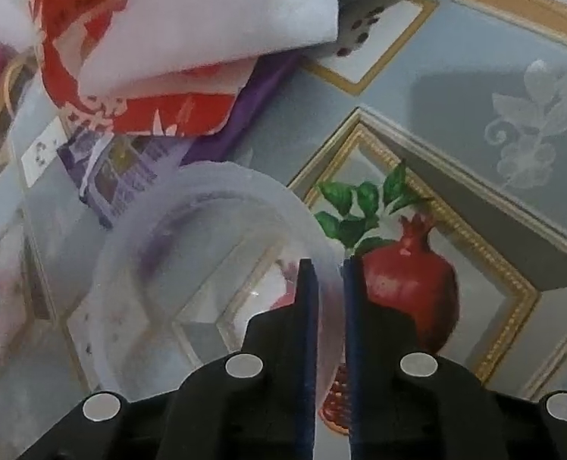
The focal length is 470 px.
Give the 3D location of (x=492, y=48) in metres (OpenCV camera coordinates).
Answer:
(0.080, -0.068, 0.154)

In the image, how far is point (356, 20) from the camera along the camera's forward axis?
0.201m

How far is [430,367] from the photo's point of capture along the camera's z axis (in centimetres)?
7.6

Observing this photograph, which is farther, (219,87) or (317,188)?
(219,87)

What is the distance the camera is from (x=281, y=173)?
7.30 inches

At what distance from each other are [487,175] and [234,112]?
122 millimetres

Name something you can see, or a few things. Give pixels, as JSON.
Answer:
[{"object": "clear round plastic container", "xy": [188, 262]}]

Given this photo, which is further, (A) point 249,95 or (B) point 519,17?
(A) point 249,95

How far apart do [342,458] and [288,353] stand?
0.206ft

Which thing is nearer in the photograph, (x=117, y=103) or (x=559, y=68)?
(x=559, y=68)

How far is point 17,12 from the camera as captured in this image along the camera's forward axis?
99.1 centimetres

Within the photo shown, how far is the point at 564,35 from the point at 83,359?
253 mm

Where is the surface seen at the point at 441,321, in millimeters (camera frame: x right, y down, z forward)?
(45, 28, 127)

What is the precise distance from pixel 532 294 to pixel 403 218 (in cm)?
4.9

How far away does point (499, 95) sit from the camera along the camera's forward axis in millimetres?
145

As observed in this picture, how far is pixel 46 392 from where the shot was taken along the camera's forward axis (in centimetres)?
21.3

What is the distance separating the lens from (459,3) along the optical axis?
0.172m

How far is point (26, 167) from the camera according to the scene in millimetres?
338
